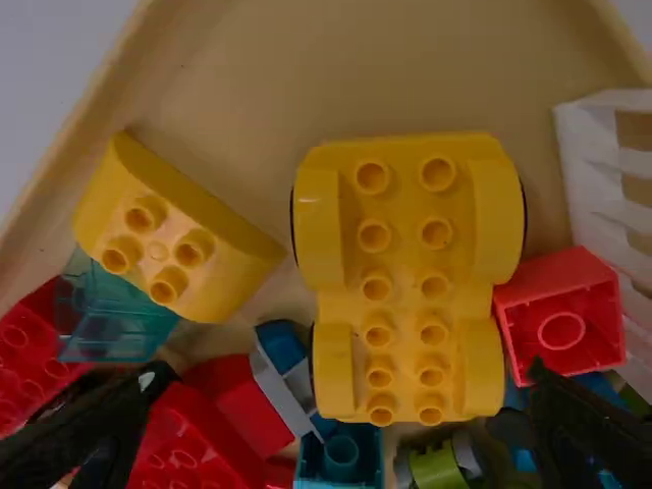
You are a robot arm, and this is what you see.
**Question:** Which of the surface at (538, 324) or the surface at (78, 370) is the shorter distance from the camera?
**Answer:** The surface at (538, 324)

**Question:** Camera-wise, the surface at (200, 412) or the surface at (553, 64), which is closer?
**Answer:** The surface at (553, 64)

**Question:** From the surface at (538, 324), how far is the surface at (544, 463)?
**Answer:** Around 3.9 centimeters

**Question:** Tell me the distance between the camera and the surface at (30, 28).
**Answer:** Around 11.4 centimeters

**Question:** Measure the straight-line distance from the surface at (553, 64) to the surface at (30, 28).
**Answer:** Around 14.8 centimeters

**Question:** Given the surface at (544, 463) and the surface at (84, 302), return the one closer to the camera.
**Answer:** The surface at (544, 463)

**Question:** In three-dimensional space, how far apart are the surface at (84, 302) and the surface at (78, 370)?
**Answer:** Around 3.4 centimeters

